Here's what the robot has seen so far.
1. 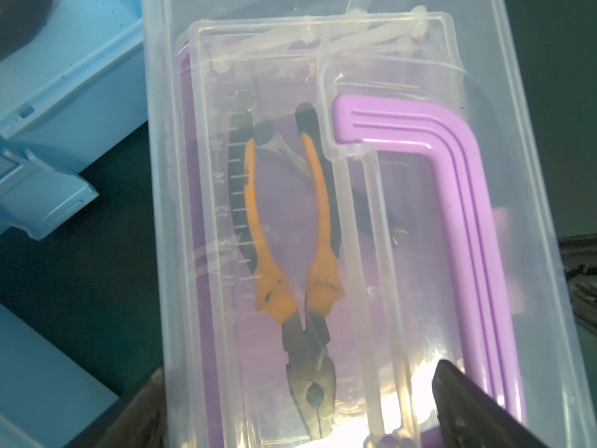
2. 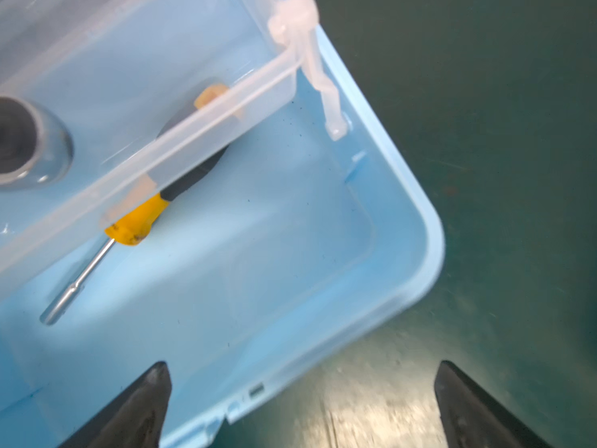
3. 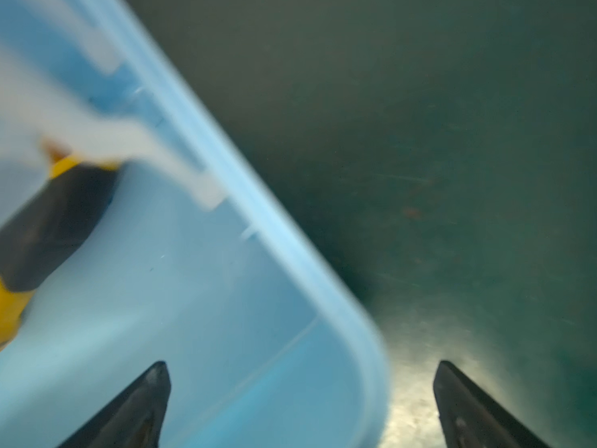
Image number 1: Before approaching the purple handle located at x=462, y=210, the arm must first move 2.3 inches to the right and 1.9 inches up.
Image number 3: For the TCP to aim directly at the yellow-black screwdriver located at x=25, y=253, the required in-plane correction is 4.3 inches to the left and 1.3 inches up.
